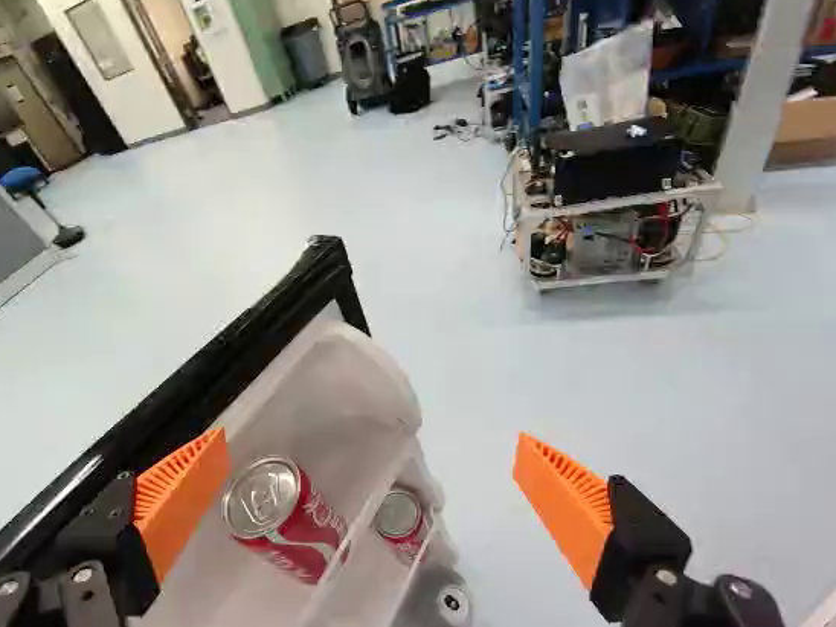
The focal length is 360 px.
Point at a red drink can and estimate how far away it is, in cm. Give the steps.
Position in the image: (401, 527)
Edge pixels: (386, 539), (422, 508)
Apparent size = √((422 - 386)² + (539 - 508)²) = 48 px
True size ≈ 5.4 cm
Depth = focal length · true size / apparent size = 360 · 5.4 / 48 = 40.5 cm
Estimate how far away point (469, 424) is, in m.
1.054
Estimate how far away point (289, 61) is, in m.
5.950
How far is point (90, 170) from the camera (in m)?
6.029
